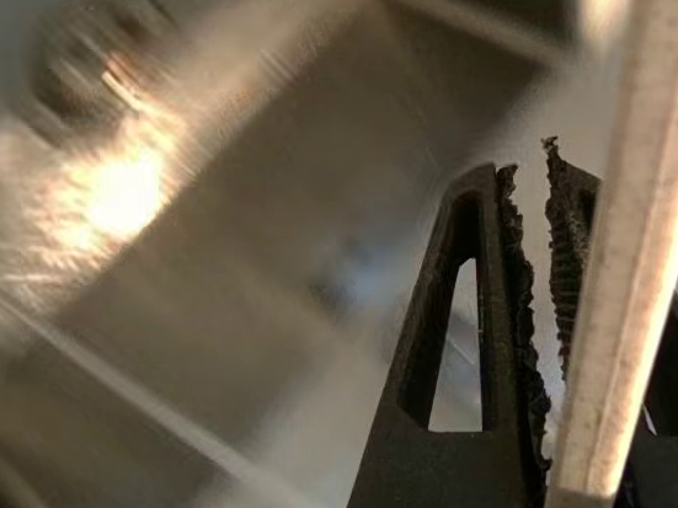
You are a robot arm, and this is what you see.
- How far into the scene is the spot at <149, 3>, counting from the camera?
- 55.8 cm.
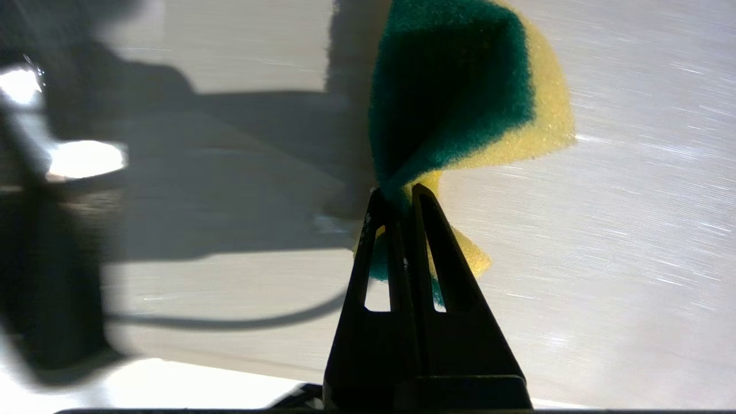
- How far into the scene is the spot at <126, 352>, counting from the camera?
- 19.4 cm.
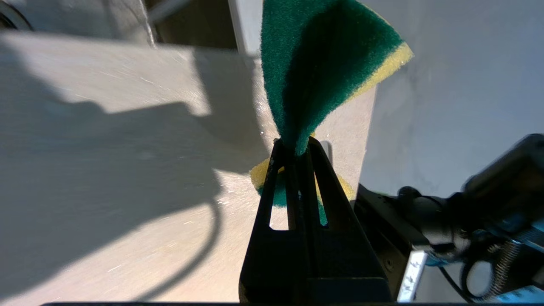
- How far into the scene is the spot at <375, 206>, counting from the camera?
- 22.5 cm.
